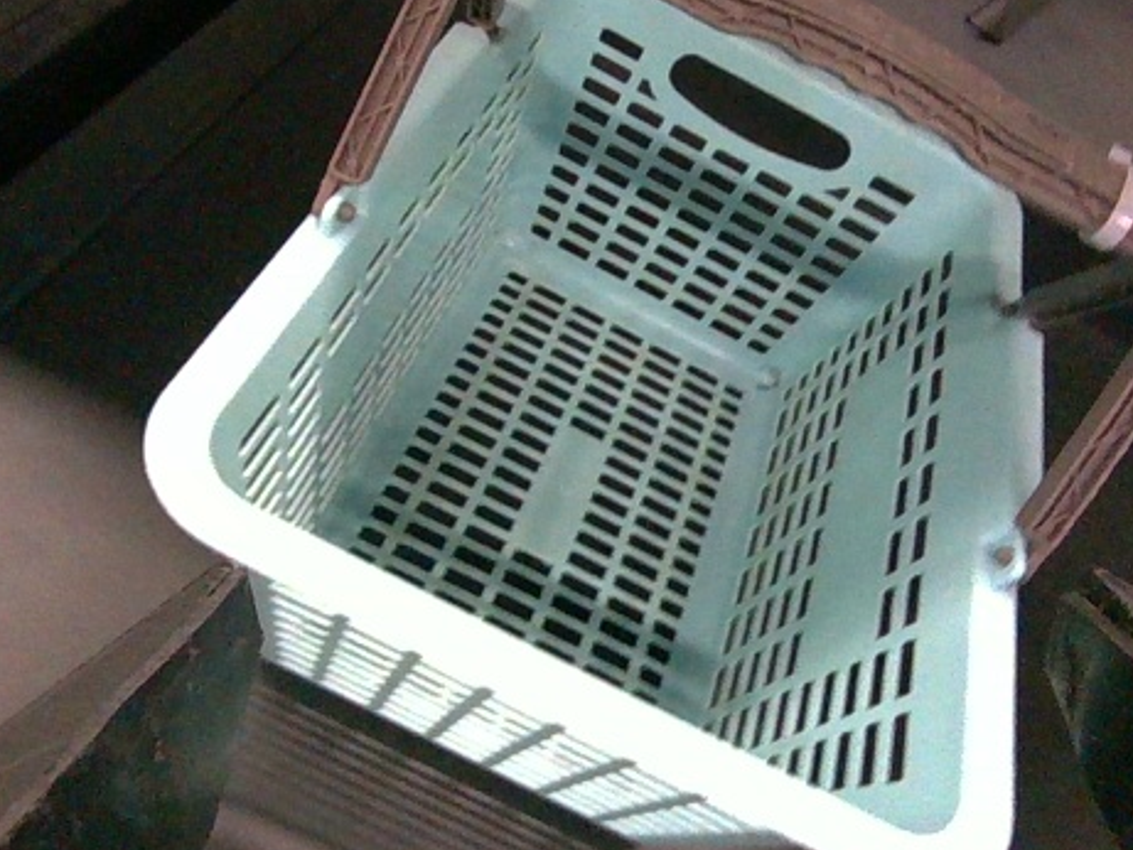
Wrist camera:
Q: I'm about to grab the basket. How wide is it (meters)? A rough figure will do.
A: 0.28
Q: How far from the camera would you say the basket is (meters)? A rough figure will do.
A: 0.29
